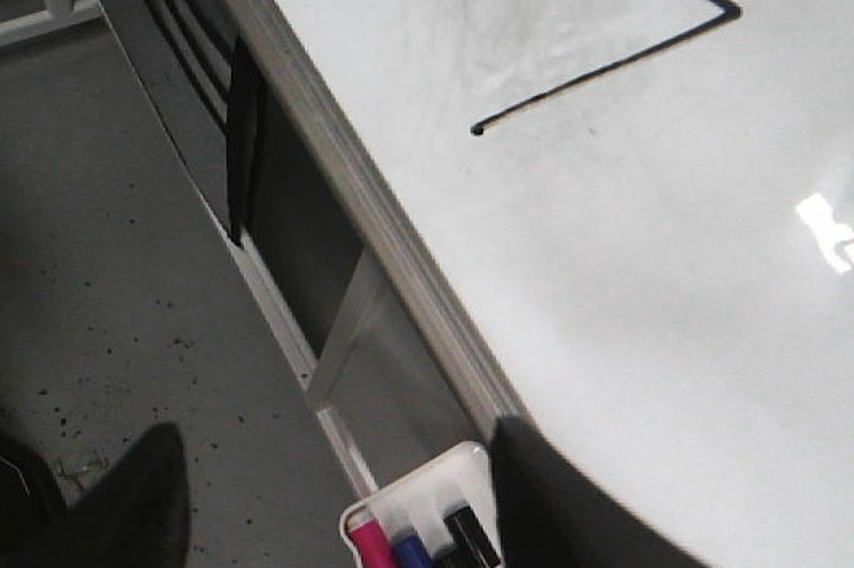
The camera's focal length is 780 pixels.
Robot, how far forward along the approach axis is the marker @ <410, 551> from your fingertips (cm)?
21.5 cm along the approach axis.
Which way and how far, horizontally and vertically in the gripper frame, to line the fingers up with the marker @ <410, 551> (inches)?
Shift 1.3 in to the right and 7.8 in down.
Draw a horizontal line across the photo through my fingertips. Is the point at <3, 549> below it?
Yes.
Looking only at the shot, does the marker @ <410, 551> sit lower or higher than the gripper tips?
In the shot, the marker @ <410, 551> appears lower than the gripper tips.
